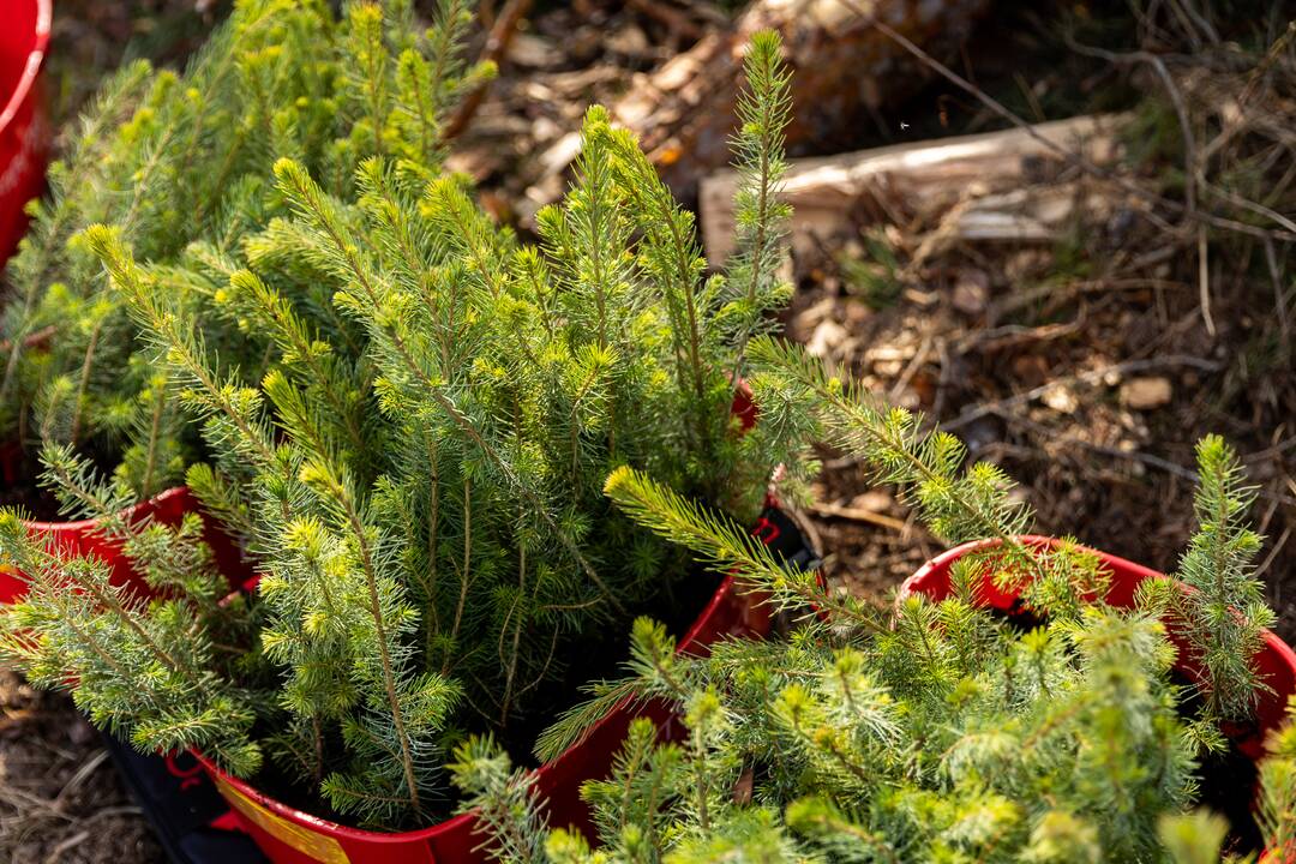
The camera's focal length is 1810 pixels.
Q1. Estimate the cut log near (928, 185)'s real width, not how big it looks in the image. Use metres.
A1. Something like 0.081 m.

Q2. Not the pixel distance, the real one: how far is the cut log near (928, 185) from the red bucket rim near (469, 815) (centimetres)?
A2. It comes to 78.4 cm.

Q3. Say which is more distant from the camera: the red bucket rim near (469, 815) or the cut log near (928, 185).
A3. The cut log, I'd say.

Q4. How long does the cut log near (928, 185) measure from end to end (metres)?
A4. Approximately 0.350 m.

